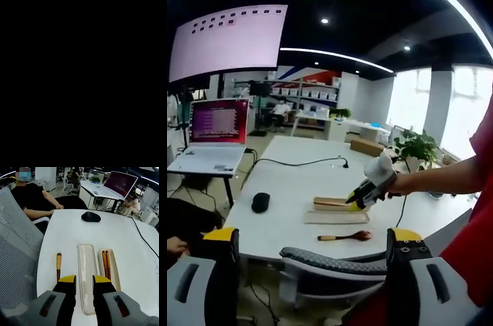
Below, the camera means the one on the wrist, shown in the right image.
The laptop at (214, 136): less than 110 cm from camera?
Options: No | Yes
Yes
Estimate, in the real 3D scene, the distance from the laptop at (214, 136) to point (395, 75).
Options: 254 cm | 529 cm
529 cm
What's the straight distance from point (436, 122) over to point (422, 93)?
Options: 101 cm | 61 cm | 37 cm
101 cm
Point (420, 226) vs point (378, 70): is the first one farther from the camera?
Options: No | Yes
No
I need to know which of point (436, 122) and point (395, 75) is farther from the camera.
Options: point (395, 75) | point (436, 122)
point (395, 75)
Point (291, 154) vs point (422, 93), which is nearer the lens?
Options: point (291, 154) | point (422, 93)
point (291, 154)
